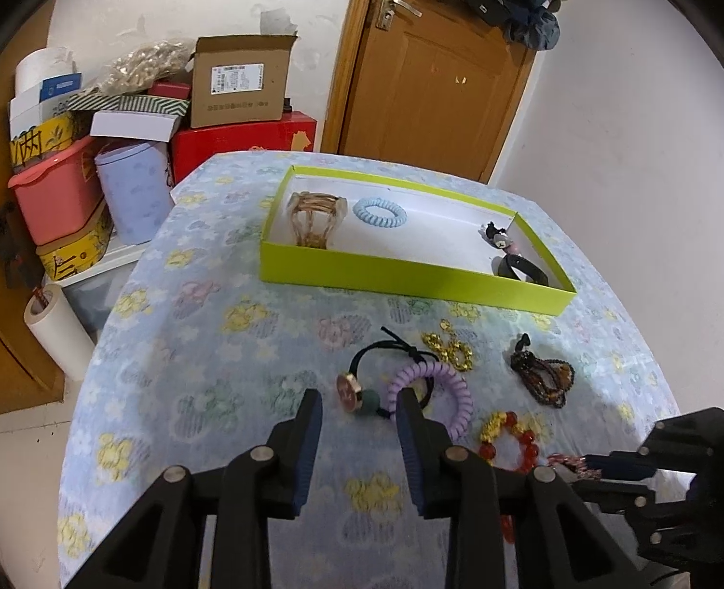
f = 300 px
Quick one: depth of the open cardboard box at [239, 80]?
Estimated at 54.7 cm.
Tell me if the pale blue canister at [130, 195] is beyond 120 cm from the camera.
no
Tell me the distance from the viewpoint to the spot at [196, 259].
Looks like 20.7 cm.
